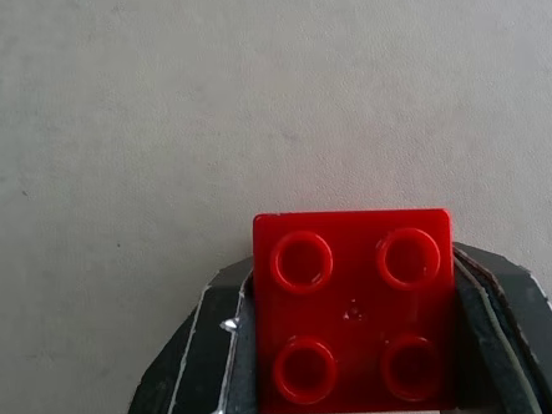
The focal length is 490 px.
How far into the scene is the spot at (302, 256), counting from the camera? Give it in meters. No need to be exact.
Roughly 0.08 m.
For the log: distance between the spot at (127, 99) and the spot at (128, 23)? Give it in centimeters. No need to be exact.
Just about 2 cm.
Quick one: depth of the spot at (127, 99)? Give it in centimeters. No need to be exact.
Roughly 12 cm.
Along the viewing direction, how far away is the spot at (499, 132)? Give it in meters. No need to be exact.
Close to 0.12 m.
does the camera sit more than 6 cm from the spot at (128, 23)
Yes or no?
yes
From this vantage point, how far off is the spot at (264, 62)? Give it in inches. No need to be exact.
Depth: 5 in.
